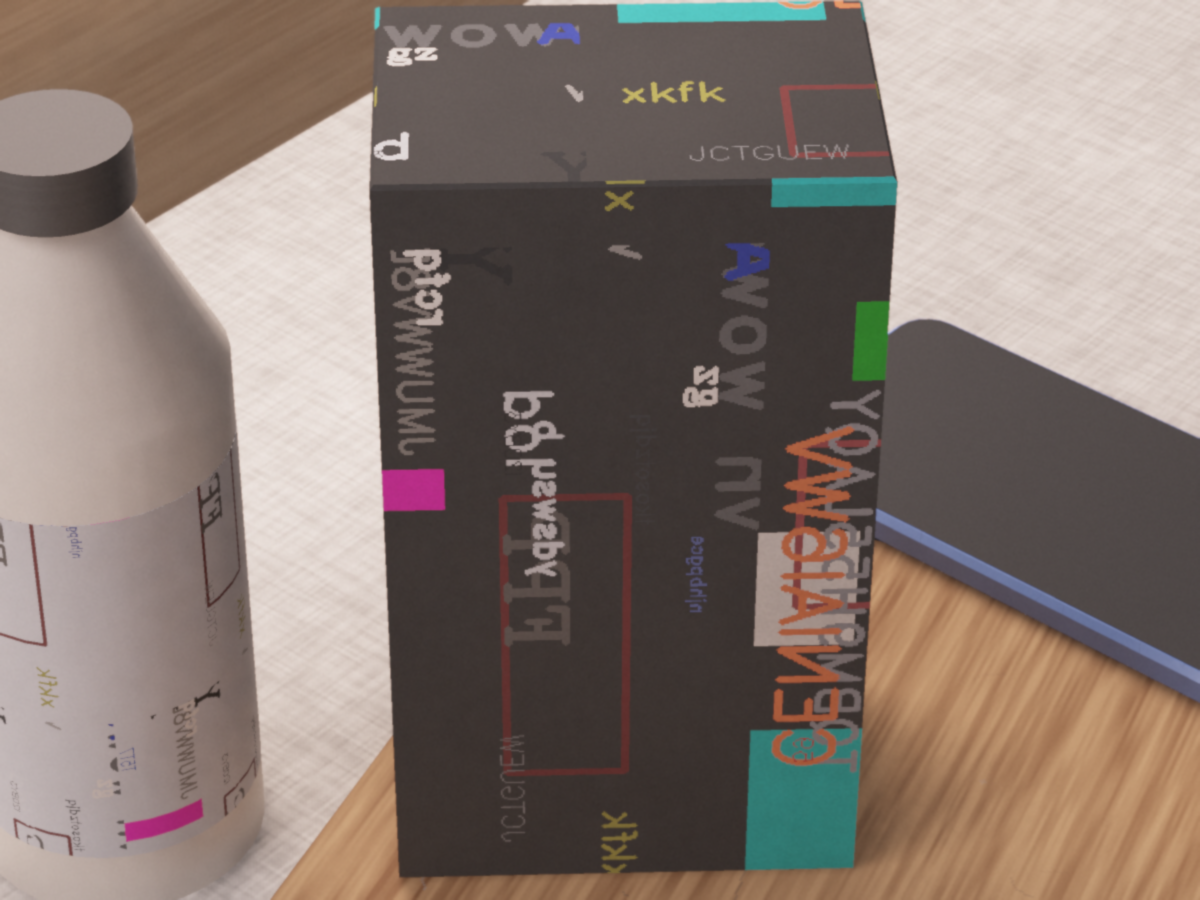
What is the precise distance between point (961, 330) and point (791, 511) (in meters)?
0.209

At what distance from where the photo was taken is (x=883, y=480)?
2.594 ft

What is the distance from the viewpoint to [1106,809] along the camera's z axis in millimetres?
713

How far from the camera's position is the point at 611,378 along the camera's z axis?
62.2 cm

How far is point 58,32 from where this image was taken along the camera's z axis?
3.117ft

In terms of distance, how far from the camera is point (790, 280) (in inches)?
24.04

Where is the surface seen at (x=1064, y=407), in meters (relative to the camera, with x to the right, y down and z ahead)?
(0.111, -0.010, 0.814)

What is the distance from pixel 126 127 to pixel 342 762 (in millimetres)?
170

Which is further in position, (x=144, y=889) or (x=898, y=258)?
(x=898, y=258)

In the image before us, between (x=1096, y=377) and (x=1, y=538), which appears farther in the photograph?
(x=1096, y=377)

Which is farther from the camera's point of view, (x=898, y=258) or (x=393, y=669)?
(x=898, y=258)

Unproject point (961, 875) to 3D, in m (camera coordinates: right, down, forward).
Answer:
(0.074, 0.087, 0.697)

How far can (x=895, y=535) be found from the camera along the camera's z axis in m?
0.779

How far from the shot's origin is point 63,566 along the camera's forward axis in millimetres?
638

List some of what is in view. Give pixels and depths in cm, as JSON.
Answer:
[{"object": "box", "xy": [628, 429], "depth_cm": 62.9}]

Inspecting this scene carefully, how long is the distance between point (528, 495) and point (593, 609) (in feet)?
0.100

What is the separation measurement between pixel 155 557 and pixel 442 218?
0.093 m

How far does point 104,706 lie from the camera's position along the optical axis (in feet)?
2.163
